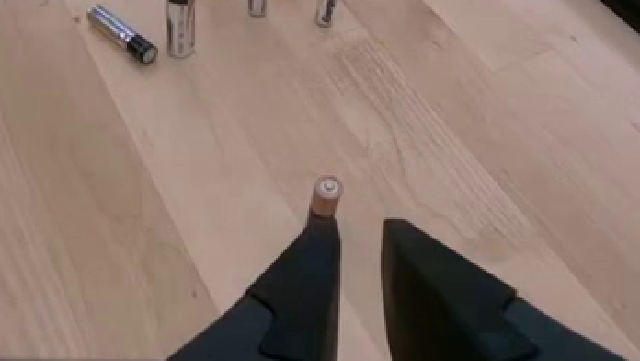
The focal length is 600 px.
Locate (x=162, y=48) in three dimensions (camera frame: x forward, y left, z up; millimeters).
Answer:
(295, 79, 66)

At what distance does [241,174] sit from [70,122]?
0.081 m

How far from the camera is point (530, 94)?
0.317 meters

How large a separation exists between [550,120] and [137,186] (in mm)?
207

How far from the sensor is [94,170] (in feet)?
0.827

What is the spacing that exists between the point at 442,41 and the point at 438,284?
0.272 meters

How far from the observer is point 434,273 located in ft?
0.272

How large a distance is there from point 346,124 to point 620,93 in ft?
0.524

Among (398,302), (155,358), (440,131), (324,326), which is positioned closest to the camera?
(324,326)

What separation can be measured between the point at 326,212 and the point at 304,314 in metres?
0.151

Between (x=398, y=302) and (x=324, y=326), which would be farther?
(x=398, y=302)

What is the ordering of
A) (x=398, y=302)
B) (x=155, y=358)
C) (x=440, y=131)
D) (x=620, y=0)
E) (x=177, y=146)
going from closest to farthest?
(x=398, y=302)
(x=155, y=358)
(x=177, y=146)
(x=440, y=131)
(x=620, y=0)

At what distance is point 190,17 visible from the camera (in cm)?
27.5

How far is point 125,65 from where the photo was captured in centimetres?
28.7

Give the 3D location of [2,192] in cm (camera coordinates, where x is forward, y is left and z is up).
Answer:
(24.0, 12.9, -0.5)

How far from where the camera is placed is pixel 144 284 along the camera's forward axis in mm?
229

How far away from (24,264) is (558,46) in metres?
0.295

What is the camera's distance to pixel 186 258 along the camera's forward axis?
0.779 ft

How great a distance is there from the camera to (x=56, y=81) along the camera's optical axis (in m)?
0.274

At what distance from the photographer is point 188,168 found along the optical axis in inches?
10.23

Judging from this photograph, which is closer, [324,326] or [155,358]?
[324,326]

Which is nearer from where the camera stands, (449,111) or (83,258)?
(83,258)

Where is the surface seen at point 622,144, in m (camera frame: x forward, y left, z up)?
(0.307, -0.154, 0.019)
